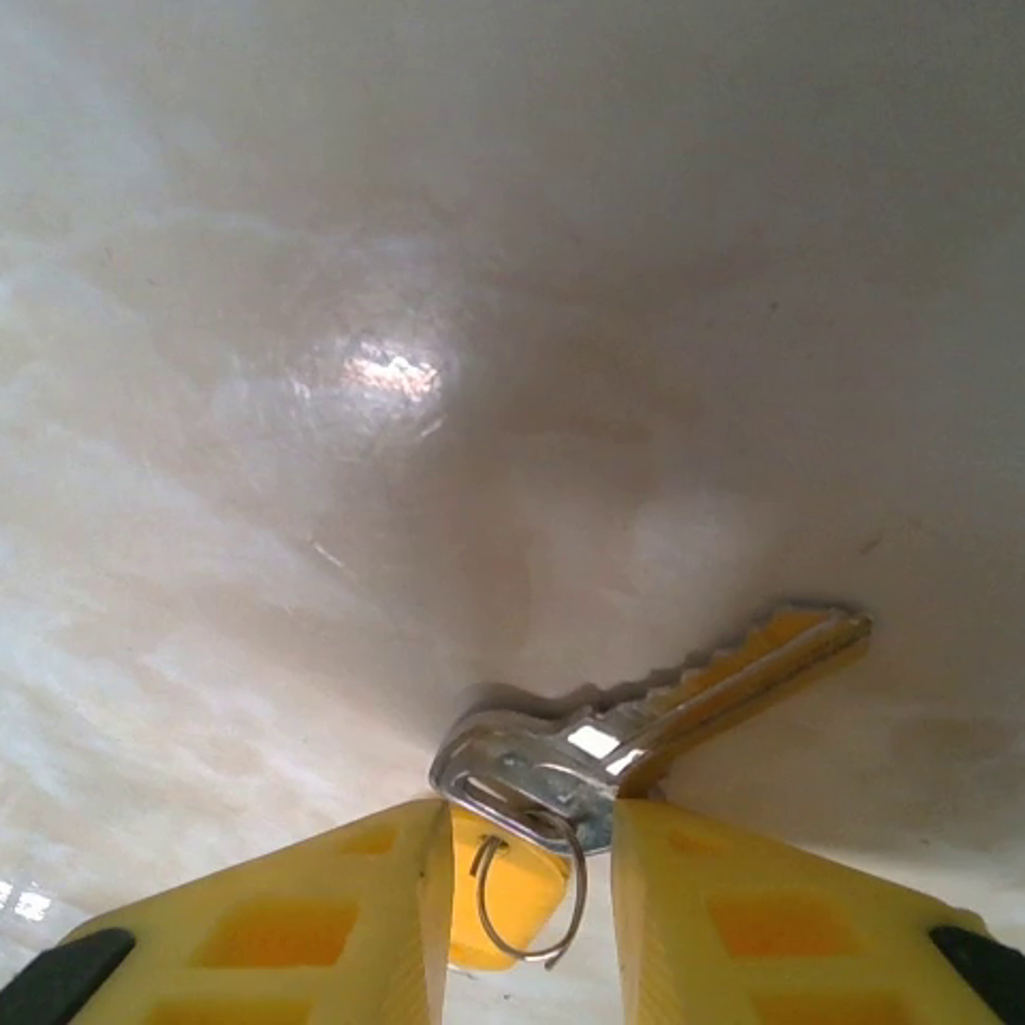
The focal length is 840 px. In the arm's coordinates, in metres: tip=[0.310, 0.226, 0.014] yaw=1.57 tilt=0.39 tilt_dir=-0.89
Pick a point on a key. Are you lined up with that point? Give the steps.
Key: at (699, 695)
Spot straight below the gripper: (540, 817)
Gap right in the picture ≈ 0.014 m
Gap up in the picture ≈ 0.024 m
Picture right, in the arm's axes = (cos(yaw), sin(yaw)) = (cos(1.57), sin(1.57)) = (0.001, 1.000)
Picture up, in the arm's axes = (-sin(yaw), cos(yaw)) = (-1.000, 0.001)
Move = gap right · picture right + gap up · picture up = 0.014 · (0.001, 1.000) + 0.024 · (-1.000, 0.001) = (-0.024, 0.014) m
Goal = tip + move = (0.310, 0.226) + (-0.024, 0.014) = (0.286, 0.240) m
Distance to move = √((-0.024)² + 0.014²) = 0.028 m
Lined up (within 0.02 m)? 0.028 ≥ 0.02, so no
